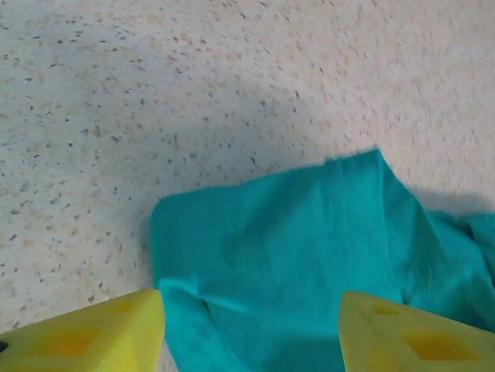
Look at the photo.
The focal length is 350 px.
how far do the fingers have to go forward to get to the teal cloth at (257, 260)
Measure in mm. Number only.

45

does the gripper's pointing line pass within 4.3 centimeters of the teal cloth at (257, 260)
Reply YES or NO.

YES

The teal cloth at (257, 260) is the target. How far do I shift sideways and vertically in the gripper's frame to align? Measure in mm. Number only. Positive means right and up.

(2, -20)

